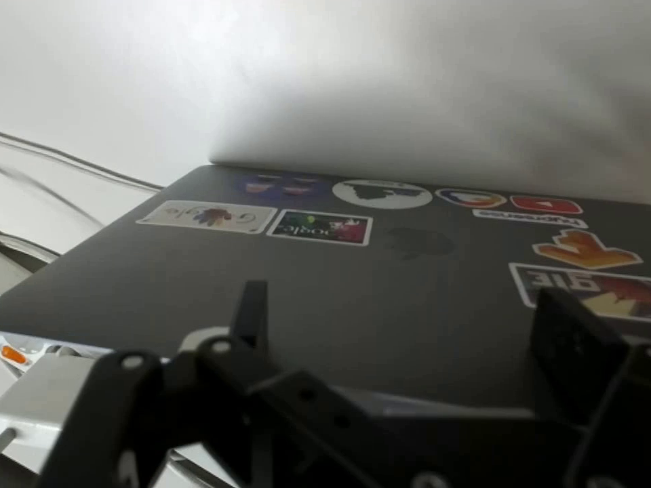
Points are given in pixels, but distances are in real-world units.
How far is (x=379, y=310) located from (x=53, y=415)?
28.6cm

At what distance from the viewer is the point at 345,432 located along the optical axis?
3.24 inches

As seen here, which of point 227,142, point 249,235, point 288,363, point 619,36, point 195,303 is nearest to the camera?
point 288,363

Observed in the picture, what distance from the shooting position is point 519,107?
12.13 inches

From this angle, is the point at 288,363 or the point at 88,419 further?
the point at 288,363

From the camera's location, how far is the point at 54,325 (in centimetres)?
16.2

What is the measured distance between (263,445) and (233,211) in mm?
183

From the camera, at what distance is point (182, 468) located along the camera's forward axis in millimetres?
528

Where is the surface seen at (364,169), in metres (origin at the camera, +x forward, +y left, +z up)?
(0.345, -0.027, 0.052)

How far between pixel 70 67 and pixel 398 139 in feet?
0.782

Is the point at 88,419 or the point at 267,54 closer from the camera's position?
the point at 88,419

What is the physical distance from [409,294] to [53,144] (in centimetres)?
32.4

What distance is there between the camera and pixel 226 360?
0.109 meters

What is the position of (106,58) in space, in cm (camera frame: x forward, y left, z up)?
(34.3, 15.3, 12.9)

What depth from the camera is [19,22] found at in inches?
13.50

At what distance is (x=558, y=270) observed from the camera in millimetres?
220

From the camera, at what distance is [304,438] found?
0.083 m

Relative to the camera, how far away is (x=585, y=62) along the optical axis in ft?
0.960

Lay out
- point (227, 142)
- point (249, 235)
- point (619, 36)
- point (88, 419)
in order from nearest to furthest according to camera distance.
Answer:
1. point (88, 419)
2. point (249, 235)
3. point (619, 36)
4. point (227, 142)

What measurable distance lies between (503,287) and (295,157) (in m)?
0.190

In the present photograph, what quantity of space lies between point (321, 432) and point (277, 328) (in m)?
0.088

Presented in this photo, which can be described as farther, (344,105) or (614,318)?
(344,105)

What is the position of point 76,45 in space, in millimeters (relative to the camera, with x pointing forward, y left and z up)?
(343, 174, 139)
